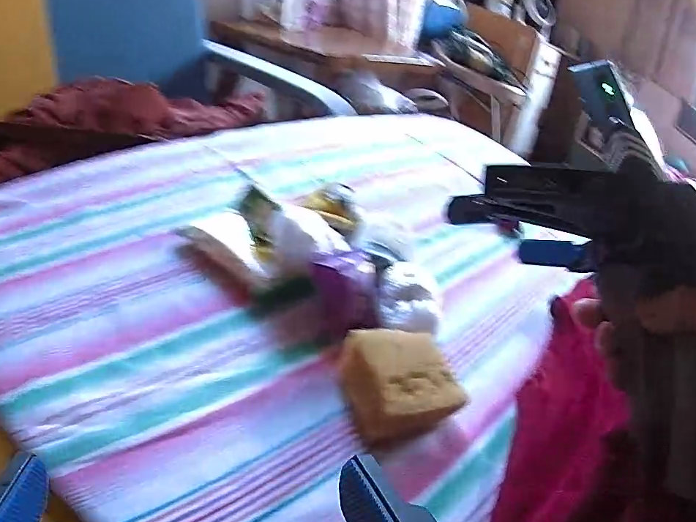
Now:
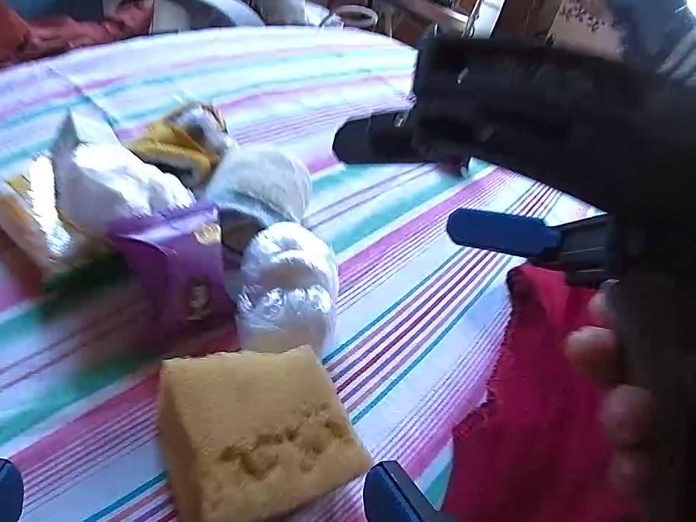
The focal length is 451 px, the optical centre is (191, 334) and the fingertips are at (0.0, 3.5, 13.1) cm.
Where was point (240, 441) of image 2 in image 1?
[400, 373]
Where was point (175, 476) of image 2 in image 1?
[357, 401]
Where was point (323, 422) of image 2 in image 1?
[440, 371]
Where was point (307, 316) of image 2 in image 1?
[424, 316]
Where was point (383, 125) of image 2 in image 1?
[465, 204]
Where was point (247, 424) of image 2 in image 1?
[402, 365]
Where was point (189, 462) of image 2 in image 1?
[372, 385]
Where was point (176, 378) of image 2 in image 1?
[360, 339]
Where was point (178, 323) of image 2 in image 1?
[349, 319]
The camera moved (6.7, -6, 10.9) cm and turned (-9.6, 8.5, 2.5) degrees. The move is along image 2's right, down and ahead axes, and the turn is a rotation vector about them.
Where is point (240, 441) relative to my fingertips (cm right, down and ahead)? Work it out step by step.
Match in image 1: (400, 373)
Lens distortion: large, but it mostly cancels out here
Corrected for the turn = (400, 373) rotated by (9.6, -8.5, -2.5) degrees = (323, 290)
Disparity in y = 290 - 441 = -151 px
Pixels from centre = 290 - 334 = -44 px
Depth = (focal length × move down - pixels from centre × move ahead) / disparity = (451 × (-6) - (-44) × 10.9) / (-151) = (-2706 - (-479.6)) / (-151) = -2226.4 / (-151) = 14.7 cm
Right of the camera = (x - centre x) × depth / focal length = (240 - 191) × 14.7 / 451 = 1.6 cm
Down from the camera = (y - centre y) × depth / focal length = (441 - 334) × 14.7 / 451 = 3.5 cm
From the fingertips = (right, down, depth) - fingertips = (1.6, 3.5, 14.7) - (0.0, 3.5, 13.1) = (1.6, 0.0, 1.6) cm
Between the fingers? no
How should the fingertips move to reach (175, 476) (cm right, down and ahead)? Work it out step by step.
Match in image 1: (357, 401)
Lens distortion: small
Corrected for the turn = (357, 401) rotated by (9.6, -8.5, -2.5) degrees = (284, 318)
Disparity in y = 318 - 476 = -158 px
Pixels from centre = 318 - 334 = -16 px
Depth = (focal length × move down - pixels from centre × move ahead) / disparity = (451 × (-6) - (-16) × 10.9) / (-158) = (-2706 - (-174.4)) / (-158) = -2531.6 / (-158) = 16.0 cm
Right of the camera = (x - centre x) × depth / focal length = (175 - 191) × 16.0 / 451 = -0.6 cm
Down from the camera = (y - centre y) × depth / focal length = (476 - 334) × 16.0 / 451 = 5.0 cm
From the fingertips = (right, down, depth) - fingertips = (-0.6, 5.0, 16.0) - (0.0, 3.5, 13.1) = (-0.6, 1.5, 2.9) cm
Between the fingers? no
